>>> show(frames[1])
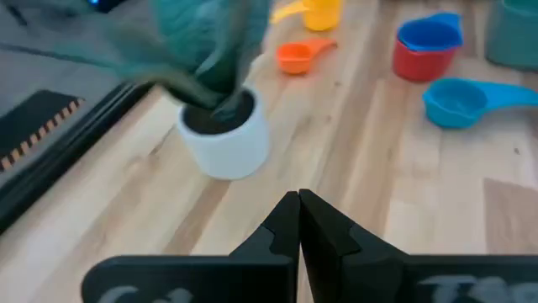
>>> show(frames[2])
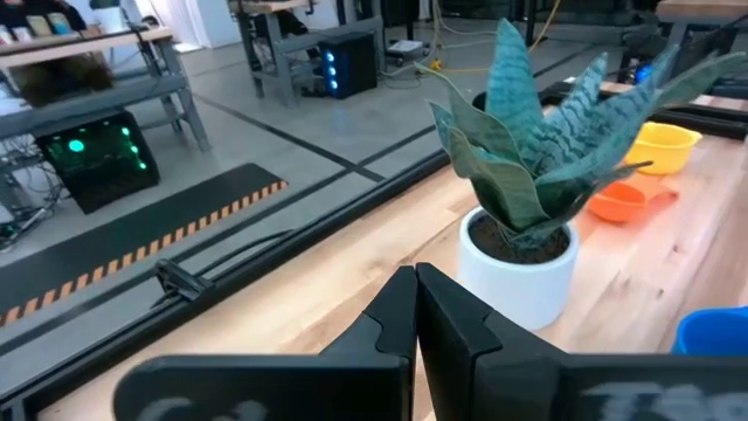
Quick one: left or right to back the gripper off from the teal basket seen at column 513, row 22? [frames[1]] left
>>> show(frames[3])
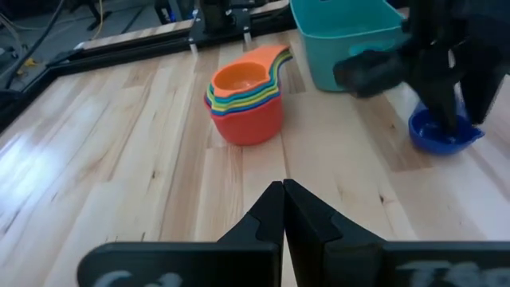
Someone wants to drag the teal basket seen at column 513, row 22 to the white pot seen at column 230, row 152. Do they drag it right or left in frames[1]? left
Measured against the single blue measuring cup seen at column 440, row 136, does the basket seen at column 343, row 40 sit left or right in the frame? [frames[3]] left
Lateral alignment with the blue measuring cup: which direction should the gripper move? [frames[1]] right
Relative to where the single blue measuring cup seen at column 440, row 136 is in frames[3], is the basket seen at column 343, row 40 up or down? up
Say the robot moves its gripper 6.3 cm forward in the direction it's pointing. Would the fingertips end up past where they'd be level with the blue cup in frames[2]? no
